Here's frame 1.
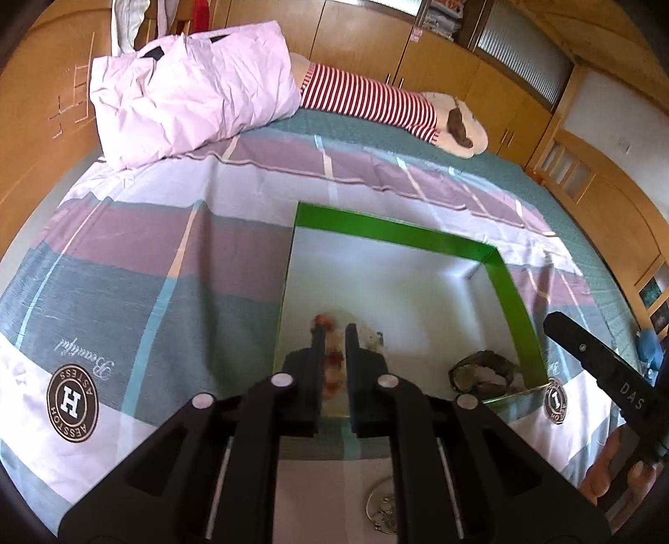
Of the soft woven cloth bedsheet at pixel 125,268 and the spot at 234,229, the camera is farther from the spot at 234,229.
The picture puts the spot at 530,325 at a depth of 229 mm.
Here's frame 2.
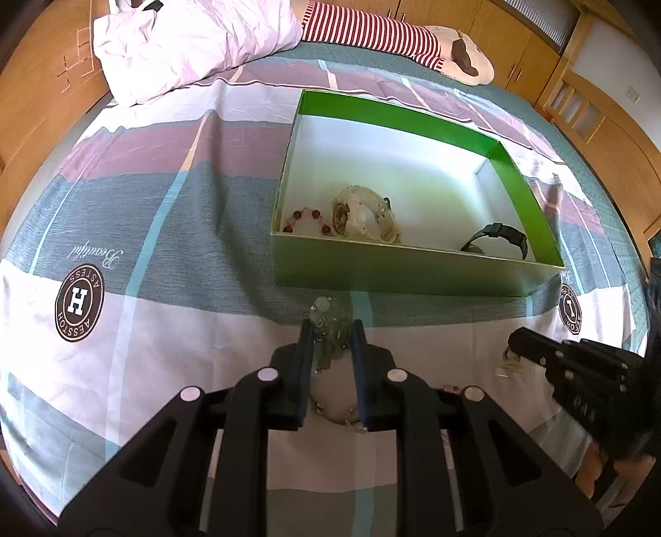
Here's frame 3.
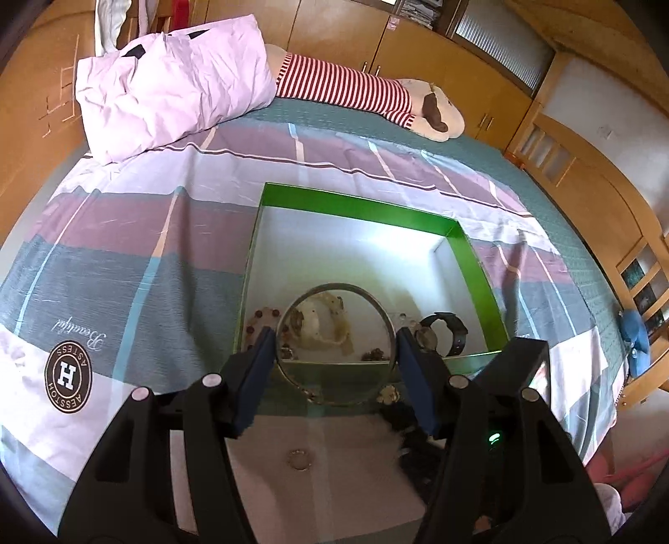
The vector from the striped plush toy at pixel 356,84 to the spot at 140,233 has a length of 868 mm.
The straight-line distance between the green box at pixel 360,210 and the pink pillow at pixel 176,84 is 465 mm.
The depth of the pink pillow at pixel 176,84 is 349 mm.
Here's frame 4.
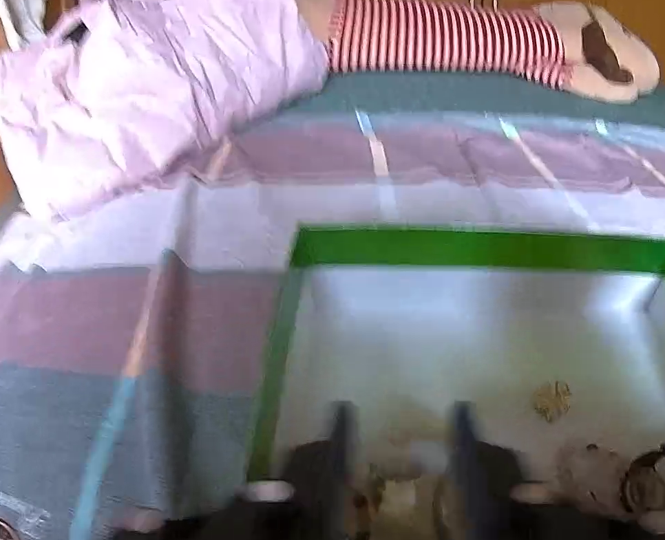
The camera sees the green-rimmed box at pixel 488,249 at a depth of 259 mm.
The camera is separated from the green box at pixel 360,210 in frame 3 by 322 mm.
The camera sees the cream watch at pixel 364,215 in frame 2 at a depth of 200 mm.
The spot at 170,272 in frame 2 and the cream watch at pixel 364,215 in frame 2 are 172 mm apart.
